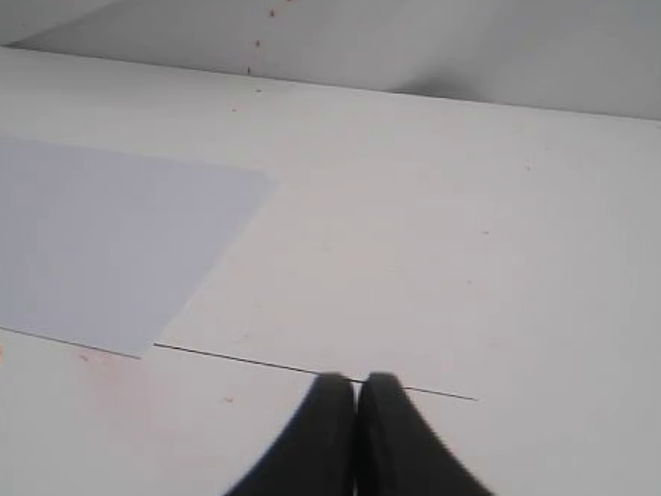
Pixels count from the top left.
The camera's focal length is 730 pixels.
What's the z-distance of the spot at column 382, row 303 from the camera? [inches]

The spot at column 382, row 303 sits about 16.6 inches away.

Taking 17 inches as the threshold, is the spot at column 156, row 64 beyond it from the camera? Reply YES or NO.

YES

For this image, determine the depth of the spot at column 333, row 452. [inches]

Around 3.5 inches.

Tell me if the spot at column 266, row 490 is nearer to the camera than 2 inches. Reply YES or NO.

NO

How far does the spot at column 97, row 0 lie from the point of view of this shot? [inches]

28.1 inches, roughly.

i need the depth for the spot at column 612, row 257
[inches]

I'd say 18.4 inches.

